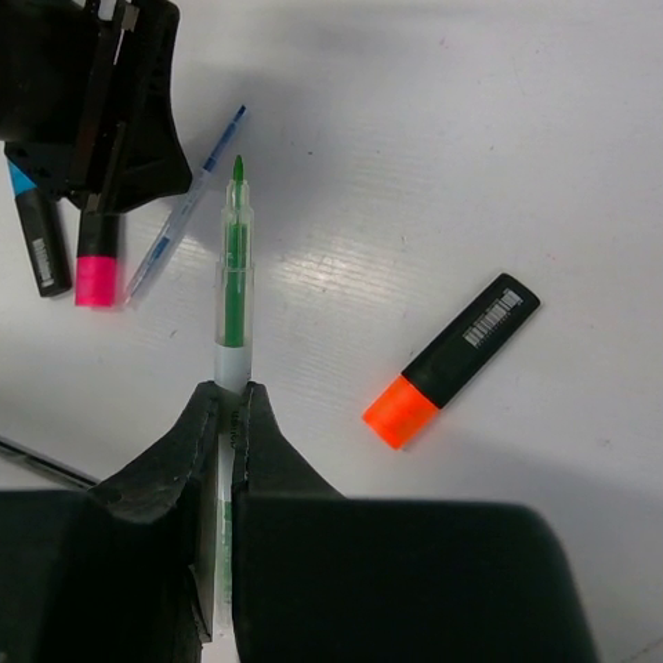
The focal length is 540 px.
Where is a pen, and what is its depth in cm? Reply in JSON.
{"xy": [169, 235], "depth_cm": 34.6}
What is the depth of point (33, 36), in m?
0.206
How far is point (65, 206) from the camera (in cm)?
37.6
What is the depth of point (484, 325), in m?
0.269
